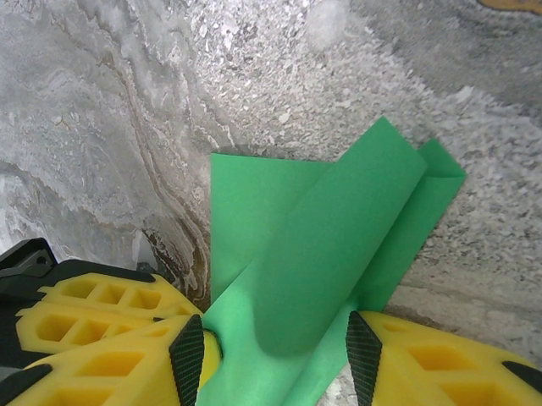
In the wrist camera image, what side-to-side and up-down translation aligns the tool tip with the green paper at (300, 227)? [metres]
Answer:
right 0.006, up 0.028
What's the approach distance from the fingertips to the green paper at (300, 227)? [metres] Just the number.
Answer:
0.007
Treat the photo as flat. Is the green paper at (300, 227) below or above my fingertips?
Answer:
above
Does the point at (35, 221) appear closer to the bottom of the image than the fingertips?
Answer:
no
